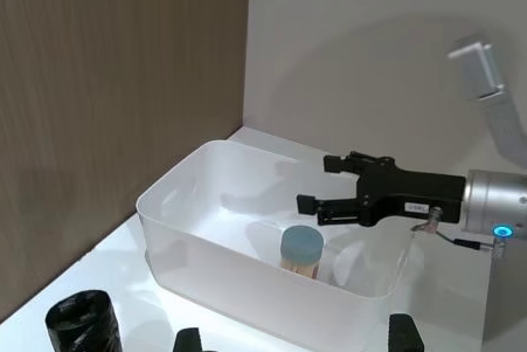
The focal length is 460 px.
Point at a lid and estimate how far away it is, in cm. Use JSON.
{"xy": [302, 247], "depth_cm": 53.5}
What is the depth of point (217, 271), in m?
0.499
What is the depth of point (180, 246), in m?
0.503
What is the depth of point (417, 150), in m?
0.805
